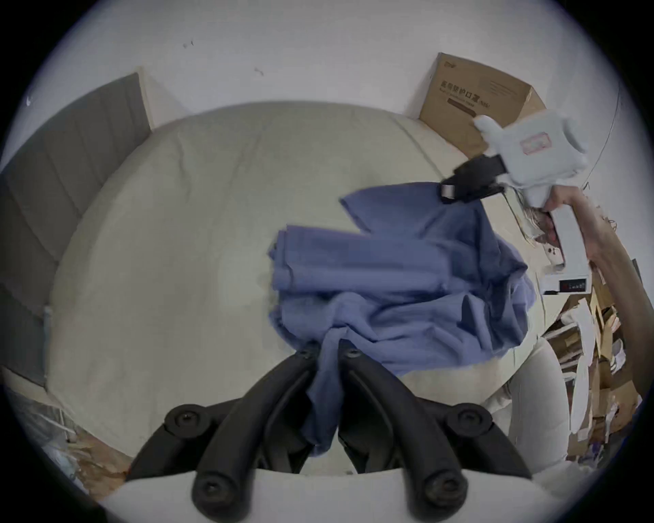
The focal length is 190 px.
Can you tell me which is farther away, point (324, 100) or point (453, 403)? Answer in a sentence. Of the pair point (324, 100) and point (453, 403), the one farther out is point (324, 100).
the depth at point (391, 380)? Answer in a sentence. From the viewpoint of this photo, point (391, 380) is 6.7 cm away.
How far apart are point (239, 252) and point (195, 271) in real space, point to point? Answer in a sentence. The distance of point (239, 252) from point (195, 271) is about 6.5 cm.
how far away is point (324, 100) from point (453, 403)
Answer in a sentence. distance from point (453, 403) to point (324, 100) is roughly 116.2 cm
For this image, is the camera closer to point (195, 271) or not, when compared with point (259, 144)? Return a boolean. True
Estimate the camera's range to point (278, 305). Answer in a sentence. The distance from the camera to point (278, 305) is 20.0 cm.
